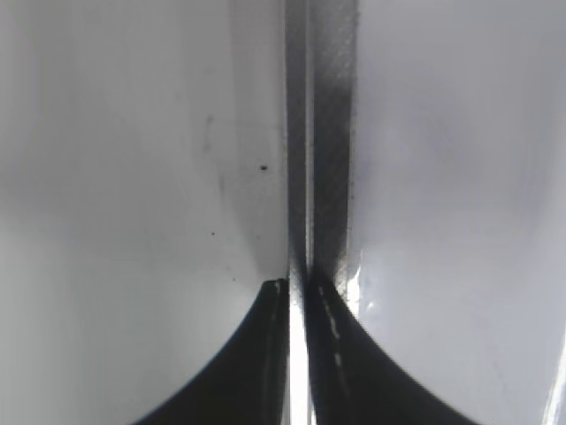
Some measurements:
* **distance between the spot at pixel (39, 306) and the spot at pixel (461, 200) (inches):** 5
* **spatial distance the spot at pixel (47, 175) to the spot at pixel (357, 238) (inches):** 3
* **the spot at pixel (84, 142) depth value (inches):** 4
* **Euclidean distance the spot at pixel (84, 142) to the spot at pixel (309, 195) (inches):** 2
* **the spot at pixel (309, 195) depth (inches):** 4
